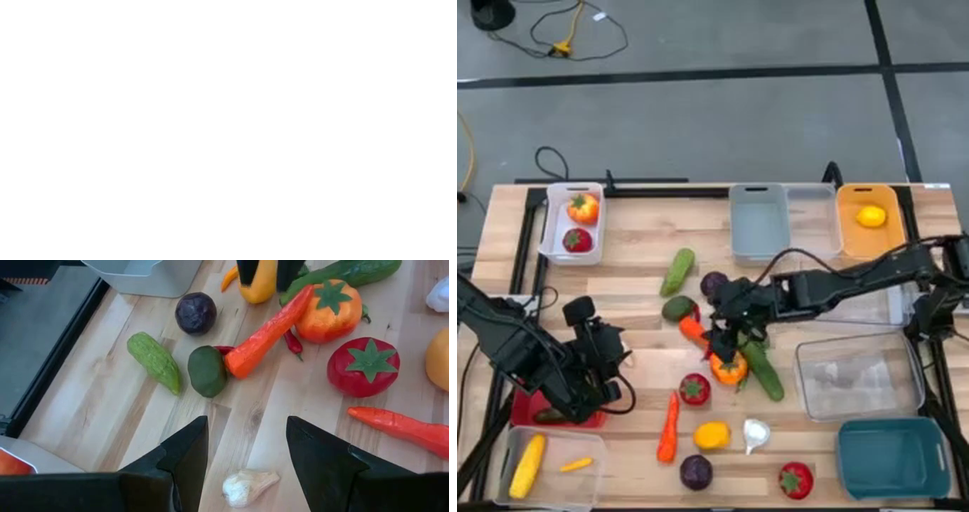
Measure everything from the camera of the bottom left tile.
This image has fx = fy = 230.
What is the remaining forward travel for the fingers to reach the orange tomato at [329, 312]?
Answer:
18.3 cm along the approach axis.
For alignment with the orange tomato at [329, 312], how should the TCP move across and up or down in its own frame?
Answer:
Adjust 11.0 cm right and 4.9 cm up.
